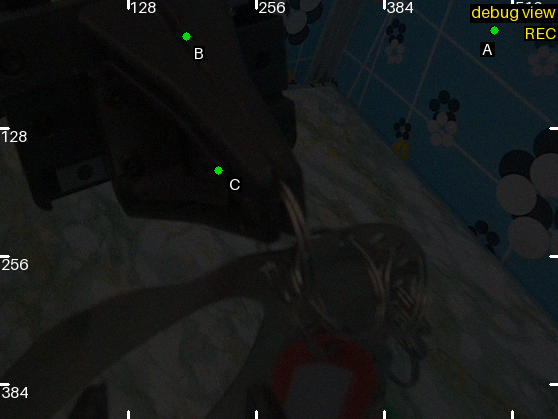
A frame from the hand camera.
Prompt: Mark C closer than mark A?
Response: Yep

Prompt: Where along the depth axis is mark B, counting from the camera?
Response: 0.120 metres

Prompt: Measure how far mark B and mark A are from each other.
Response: 0.748 metres

